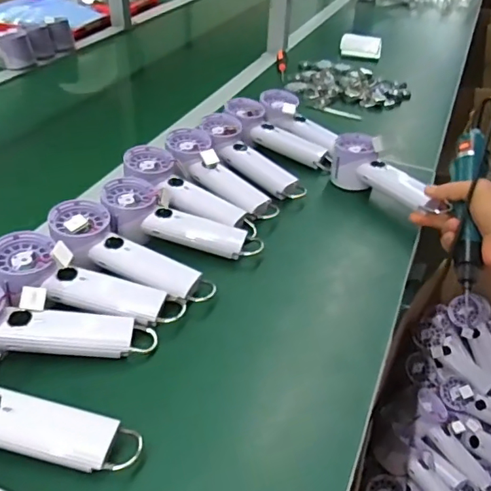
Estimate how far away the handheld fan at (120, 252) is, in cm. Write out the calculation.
Edge pixels: (57, 204), (201, 301)
True size across the line of sight ≈ 18.6 cm
Size in the image = √((201 − 57)² + (301 − 204)²) = 174 px
Focal length ≈ 500 px
Distance from the camera = focal length × true size / size in the image = 500 × 18.6 / 174 = 53.4 cm
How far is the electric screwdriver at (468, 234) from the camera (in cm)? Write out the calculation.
Edge pixels: (467, 130), (466, 306)
True size across the line of sight ≈ 21.1 cm
Size in the image = √((467 − 466)² + (306 − 130)²) = 176 px
Distance from the camera = focal length × true size / size in the image = 500 × 21.1 / 176 = 59.9 cm
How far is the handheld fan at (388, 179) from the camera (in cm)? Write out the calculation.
Edge pixels: (331, 170), (448, 206)
True size across the line of sight ≈ 16.6 cm
Size in the image = √((448 − 331)² + (206 − 170)²) = 122 px
Distance from the camera = focal length × true size / size in the image = 500 × 16.6 / 122 = 68.0 cm
